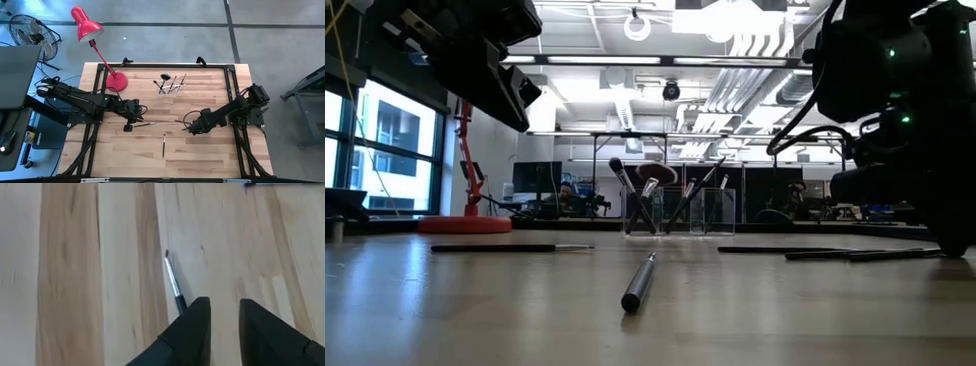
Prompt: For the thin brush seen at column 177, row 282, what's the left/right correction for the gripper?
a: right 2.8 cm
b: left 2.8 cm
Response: b: left 2.8 cm

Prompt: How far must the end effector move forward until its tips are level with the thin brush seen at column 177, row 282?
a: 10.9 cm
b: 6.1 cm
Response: a: 10.9 cm

